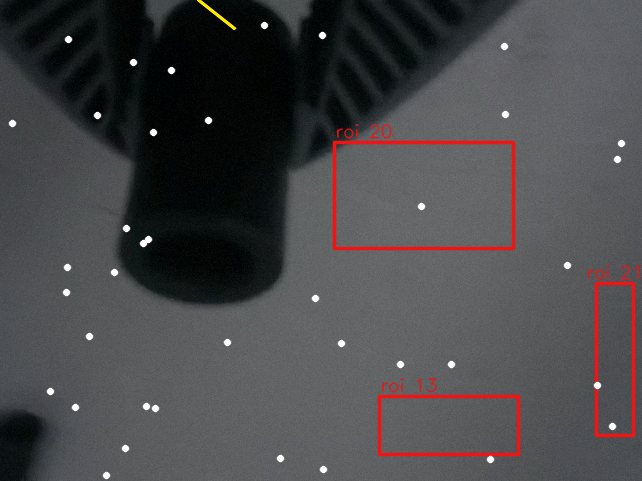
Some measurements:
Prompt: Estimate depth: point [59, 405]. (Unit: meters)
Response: Around 0.24 meters.

